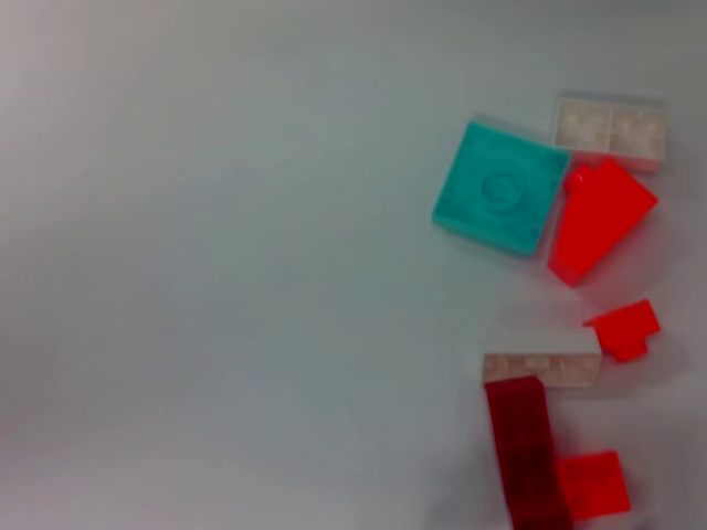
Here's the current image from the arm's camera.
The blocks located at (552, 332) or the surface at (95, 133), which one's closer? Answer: the blocks located at (552, 332)
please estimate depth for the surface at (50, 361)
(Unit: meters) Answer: approx. 0.212 meters
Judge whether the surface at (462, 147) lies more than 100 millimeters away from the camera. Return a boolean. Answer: true
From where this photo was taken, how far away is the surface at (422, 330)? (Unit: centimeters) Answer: approx. 20.2 centimeters
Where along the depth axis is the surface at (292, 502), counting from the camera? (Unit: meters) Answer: approx. 0.195 meters
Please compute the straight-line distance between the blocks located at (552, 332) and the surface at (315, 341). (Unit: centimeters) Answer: approx. 7.0 centimeters
